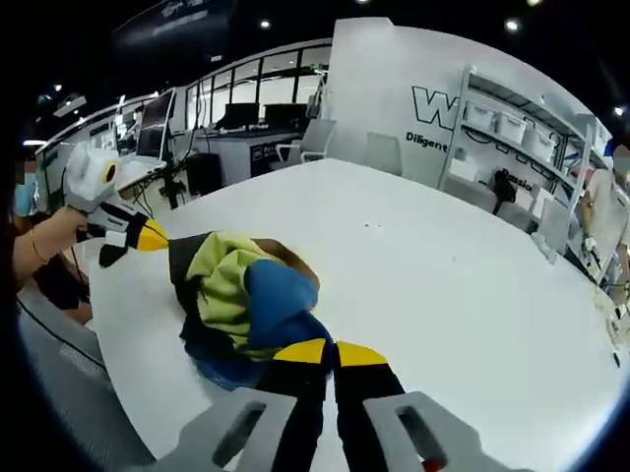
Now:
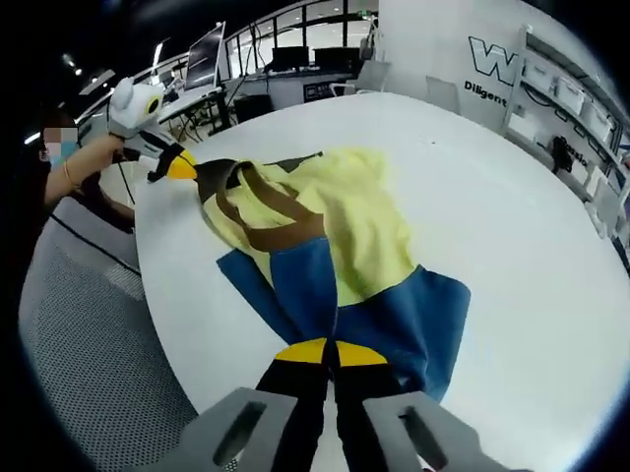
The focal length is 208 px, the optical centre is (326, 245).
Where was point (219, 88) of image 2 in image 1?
[163, 163]
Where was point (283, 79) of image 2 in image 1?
[232, 138]
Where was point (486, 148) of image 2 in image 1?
[424, 214]
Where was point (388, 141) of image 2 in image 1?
[320, 231]
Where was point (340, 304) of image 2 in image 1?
hidden
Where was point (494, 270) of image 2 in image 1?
[421, 363]
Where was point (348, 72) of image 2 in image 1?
[295, 131]
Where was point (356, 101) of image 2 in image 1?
[296, 175]
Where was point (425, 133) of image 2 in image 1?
[360, 212]
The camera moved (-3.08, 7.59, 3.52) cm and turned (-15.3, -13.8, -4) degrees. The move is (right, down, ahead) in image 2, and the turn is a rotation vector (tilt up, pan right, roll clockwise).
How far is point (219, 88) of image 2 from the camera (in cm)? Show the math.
Same point in image 1: (163, 163)
Lens distortion: too large to triangulate
Estimated depth ≈ 42.7 cm
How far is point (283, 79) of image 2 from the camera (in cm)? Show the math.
Same point in image 1: (232, 138)
Lens distortion: too large to triangulate
Estimated depth ≈ 164.4 cm
